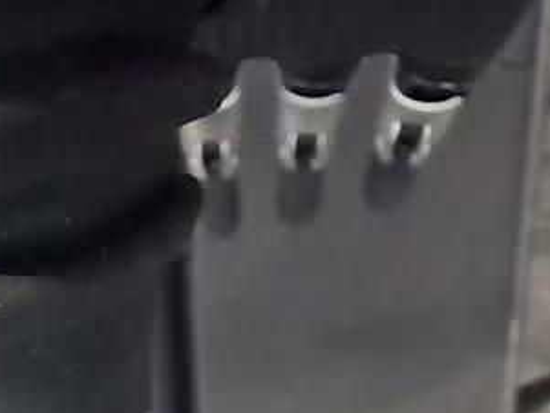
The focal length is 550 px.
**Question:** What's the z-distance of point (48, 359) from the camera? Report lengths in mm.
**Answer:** 59 mm

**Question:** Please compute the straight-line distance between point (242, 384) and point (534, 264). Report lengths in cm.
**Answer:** 52.0 cm

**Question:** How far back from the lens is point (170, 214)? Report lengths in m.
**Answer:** 0.068 m

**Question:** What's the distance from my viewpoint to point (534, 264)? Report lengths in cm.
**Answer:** 72.1 cm

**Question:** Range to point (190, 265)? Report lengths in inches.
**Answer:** 12.2 in

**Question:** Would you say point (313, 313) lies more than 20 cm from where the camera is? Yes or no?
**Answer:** Yes

